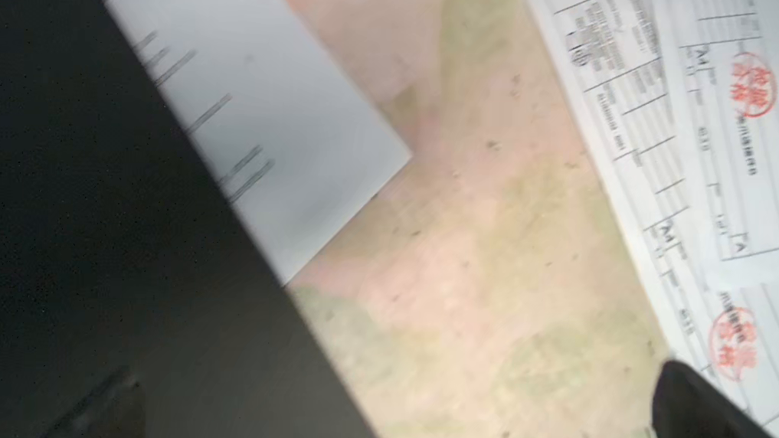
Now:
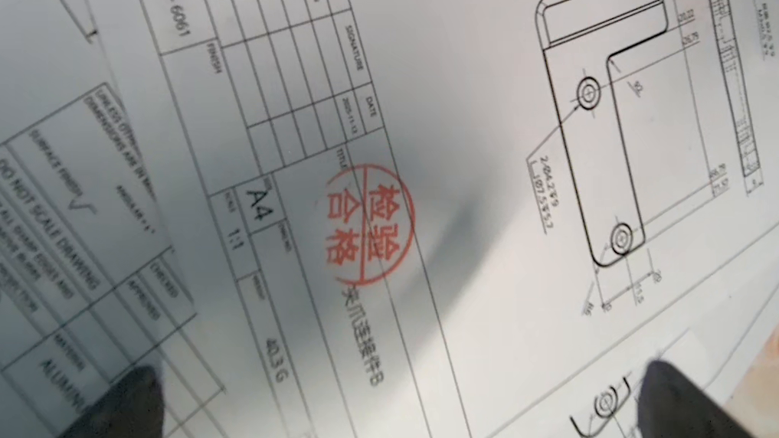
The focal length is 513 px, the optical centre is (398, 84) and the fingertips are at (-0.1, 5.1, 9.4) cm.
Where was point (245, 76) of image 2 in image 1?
out of view
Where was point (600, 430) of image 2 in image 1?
out of view
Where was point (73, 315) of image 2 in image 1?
[613, 77]
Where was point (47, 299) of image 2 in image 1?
[604, 67]
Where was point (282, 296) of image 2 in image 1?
[708, 107]
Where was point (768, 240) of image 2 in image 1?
out of view
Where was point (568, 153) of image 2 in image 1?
out of view
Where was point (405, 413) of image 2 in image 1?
[766, 199]
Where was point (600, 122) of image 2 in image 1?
out of view
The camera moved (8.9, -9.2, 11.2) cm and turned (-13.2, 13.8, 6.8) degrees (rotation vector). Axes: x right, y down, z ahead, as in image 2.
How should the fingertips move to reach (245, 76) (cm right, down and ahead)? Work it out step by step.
In image 1: out of view, so can't triangulate
Depth by eye: about 10.1 cm
Right of the camera = (x - centre x) * depth / focal length = (245 - 398) * 10.1 / 513 = -3.0 cm
Down from the camera = (y - centre y) * depth / focal length = (76 - 84) * 10.1 / 513 = -0.2 cm
From the fingertips = (right, down, depth) - fingertips = (-3.0, -0.2, 10.1) - (-0.1, 5.1, 9.4) = (-2.9, -5.3, 0.7) cm
Between the fingers? no
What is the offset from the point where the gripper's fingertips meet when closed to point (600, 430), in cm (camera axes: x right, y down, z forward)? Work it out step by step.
In image 1: out of view, so can't triangulate
Depth by eye: about 14.3 cm
Right of the camera: about 5.7 cm
Down from the camera: about 9.0 cm
From the fingertips = (right, down, depth) - fingertips = (5.7, 9.0, 14.3) - (-0.1, 5.1, 9.4) = (5.8, 3.9, 4.9) cm
Between the fingers? no
